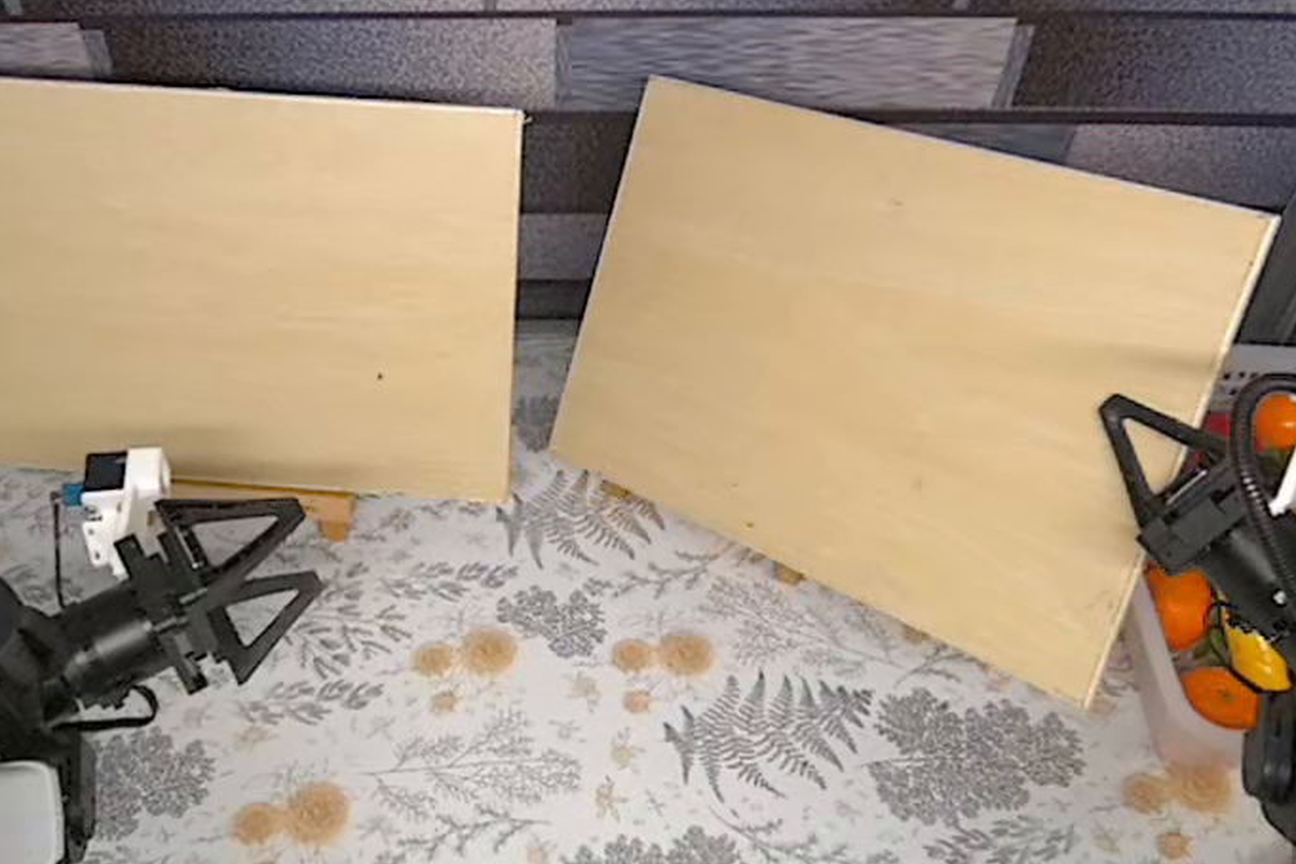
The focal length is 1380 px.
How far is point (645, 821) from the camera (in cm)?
94.4
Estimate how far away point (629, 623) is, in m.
1.048
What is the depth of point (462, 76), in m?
1.082
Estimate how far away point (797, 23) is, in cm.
104.4
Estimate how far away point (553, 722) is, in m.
0.993
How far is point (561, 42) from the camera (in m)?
1.064
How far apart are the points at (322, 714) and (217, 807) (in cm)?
9.8
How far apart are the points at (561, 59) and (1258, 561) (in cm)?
61.9
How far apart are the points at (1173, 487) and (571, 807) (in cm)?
44.1
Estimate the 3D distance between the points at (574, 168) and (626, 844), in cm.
55.5
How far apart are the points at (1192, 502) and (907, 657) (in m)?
0.308
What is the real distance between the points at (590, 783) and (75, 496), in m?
0.397
